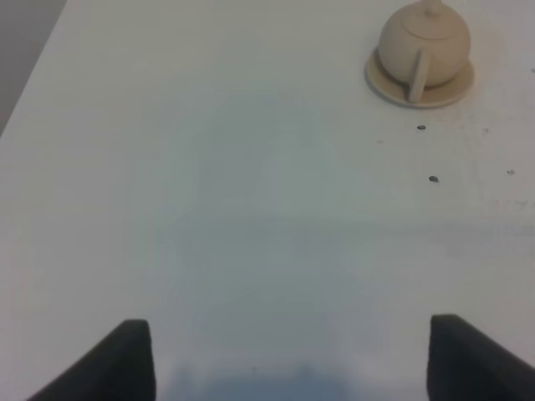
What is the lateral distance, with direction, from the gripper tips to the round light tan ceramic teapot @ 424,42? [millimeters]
Maybe 135 millimeters to the right.
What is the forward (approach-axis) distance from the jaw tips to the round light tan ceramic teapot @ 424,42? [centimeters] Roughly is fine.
Approximately 38 centimeters.
